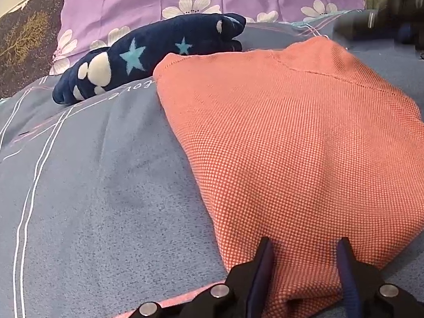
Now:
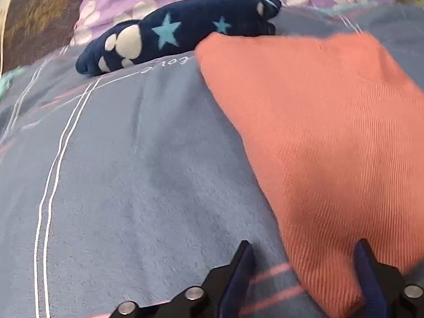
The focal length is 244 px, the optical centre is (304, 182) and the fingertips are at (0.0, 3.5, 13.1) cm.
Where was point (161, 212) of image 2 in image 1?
[115, 230]
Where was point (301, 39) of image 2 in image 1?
[255, 51]
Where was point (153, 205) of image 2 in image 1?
[109, 224]
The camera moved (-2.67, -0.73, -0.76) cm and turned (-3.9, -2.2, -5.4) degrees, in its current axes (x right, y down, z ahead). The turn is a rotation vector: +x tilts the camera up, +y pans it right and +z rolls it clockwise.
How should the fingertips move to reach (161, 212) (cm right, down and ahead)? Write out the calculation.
Match in image 1: (115, 230)
Lens distortion: too large to triangulate
Depth ≈ 12.5 cm
Right of the camera ≈ -8.4 cm
Down from the camera ≈ 1.8 cm
Offset = (right, down, depth) - fingertips = (-8.4, 1.8, 12.5) - (0.0, 3.5, 13.1) = (-8.4, -1.7, -0.6) cm
Between the fingers? no
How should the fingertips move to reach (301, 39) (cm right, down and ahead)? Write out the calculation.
Match in image 1: (255, 51)
Lens distortion: too large to triangulate
Depth ≈ 25.1 cm
Right of the camera ≈ -0.3 cm
Down from the camera ≈ -16.8 cm
Offset = (right, down, depth) - fingertips = (-0.3, -16.8, 25.1) - (0.0, 3.5, 13.1) = (-0.3, -20.3, 12.0) cm
Between the fingers? no
